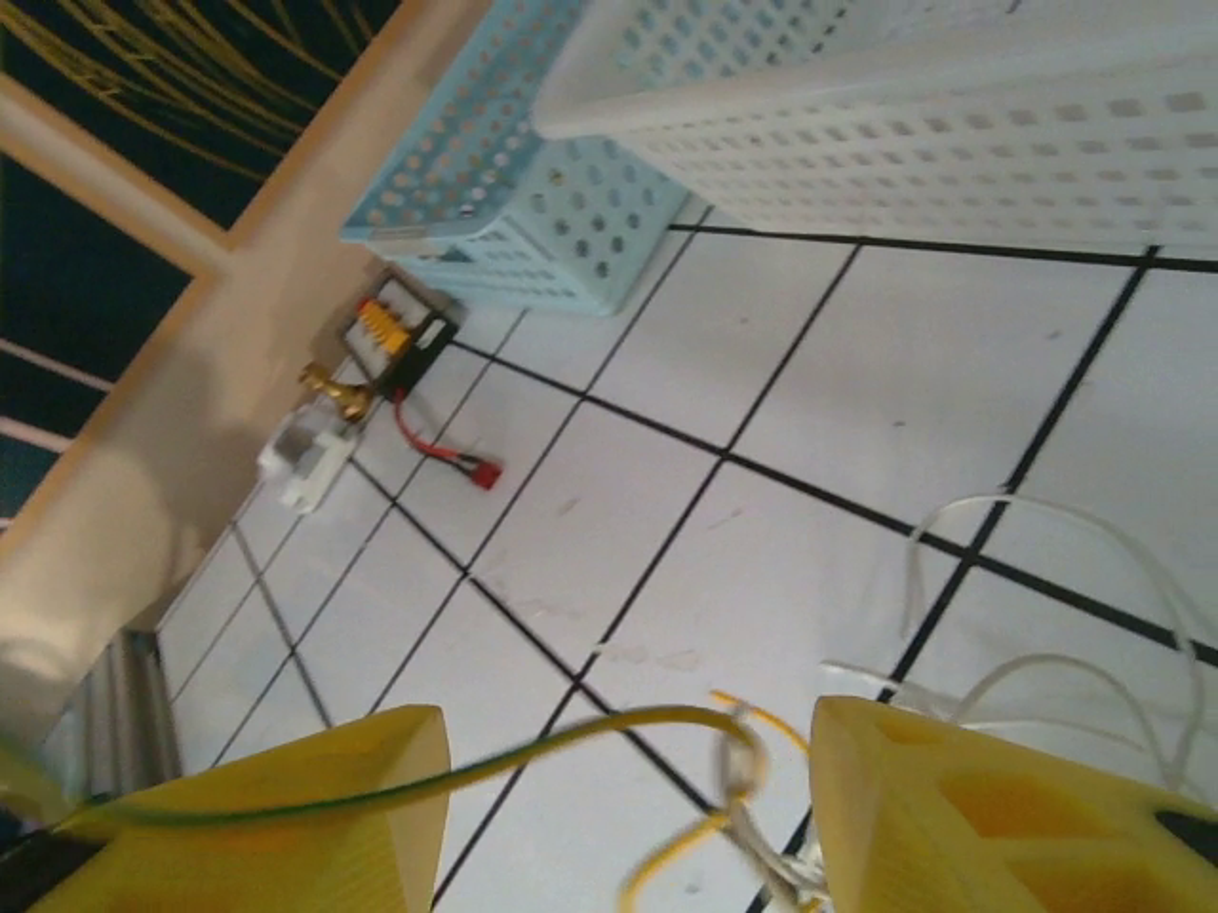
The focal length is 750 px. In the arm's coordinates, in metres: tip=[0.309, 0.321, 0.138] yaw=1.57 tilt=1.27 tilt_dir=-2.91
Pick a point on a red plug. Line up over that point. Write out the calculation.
Red plug: pixel (478, 470)
Going straight down, the gripper lands at: (962, 908)
Error right in the image: about -0.166 m
Error up in the image: about 0.211 m
Image right, in the arm's axes = (cos(yaw), sin(yaw)) = (cos(1.57), sin(1.57)) = (0.001, 1.000)
Image up, in the arm's axes = (-sin(yaw), cos(yaw)) = (-1.000, 0.001)
Move = error right * image right + error up * image up = -0.166 * (0.001, 1.000) + 0.211 * (-1.000, 0.001) = (-0.211, -0.166) m
Target = tip + move = (0.309, 0.321) + (-0.211, -0.166) = (0.098, 0.155) m
Length of the move = sqrt((-0.211)^2 + (-0.166)^2) = 0.268 m
Lined up already (within 0.02 m)? 0.268 >= 0.02, so no
